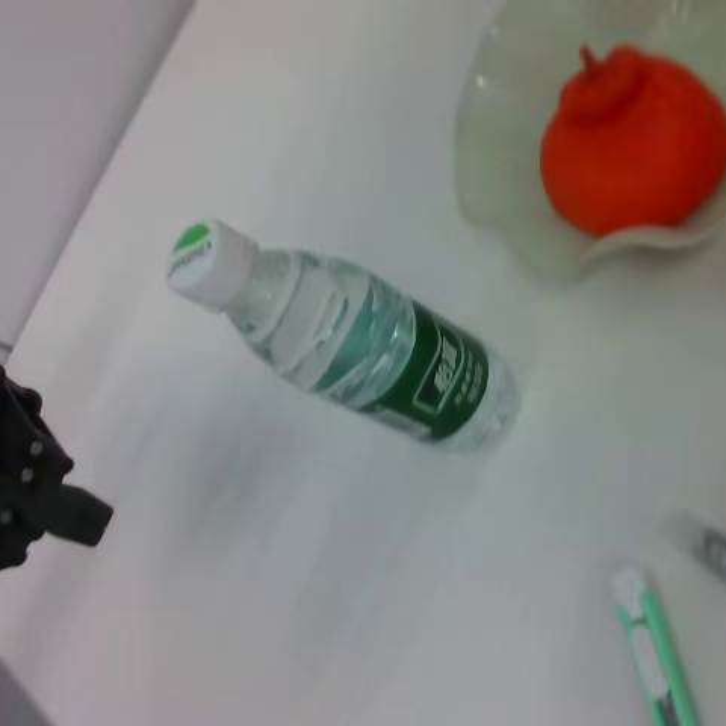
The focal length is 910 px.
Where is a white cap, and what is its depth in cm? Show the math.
Pixel: (212, 257)
Edge pixels: (192, 300), (228, 227)
Size in pixels = √((228 − 192)² + (300 − 227)²) = 81 px
Actual size ≈ 3.1 cm
Distance = focal length × actual size ÷ size in pixels = 910 × 3.1 ÷ 81 = 34.8 cm
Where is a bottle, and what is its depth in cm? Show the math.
Pixel: (336, 331)
Edge pixels: (314, 392), (373, 274)
Size in pixels = √((373 − 314)² + (392 − 274)²) = 132 px
Actual size ≈ 5.6 cm
Distance = focal length × actual size ÷ size in pixels = 910 × 5.6 ÷ 132 = 38.6 cm
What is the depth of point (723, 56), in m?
0.460
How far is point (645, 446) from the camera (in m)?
0.404
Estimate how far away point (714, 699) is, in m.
0.346
